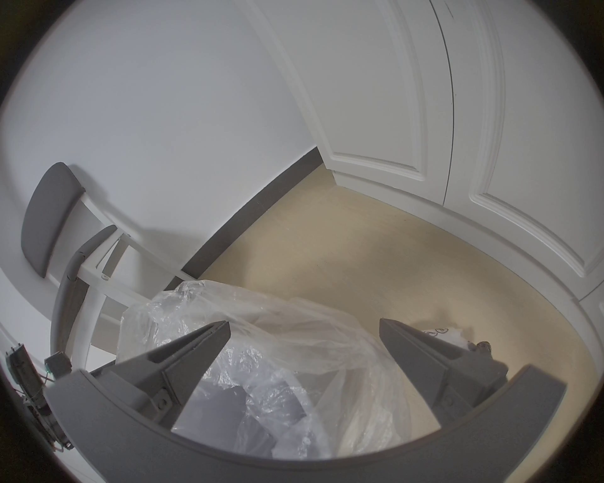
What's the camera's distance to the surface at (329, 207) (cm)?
~56.9 cm
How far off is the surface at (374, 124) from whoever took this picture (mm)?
~276 mm
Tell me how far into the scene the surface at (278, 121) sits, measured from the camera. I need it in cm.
~56.4 cm
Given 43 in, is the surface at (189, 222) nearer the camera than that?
Yep
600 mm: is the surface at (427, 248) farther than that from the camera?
Nope
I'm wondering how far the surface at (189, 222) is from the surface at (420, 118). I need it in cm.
~75.2 cm
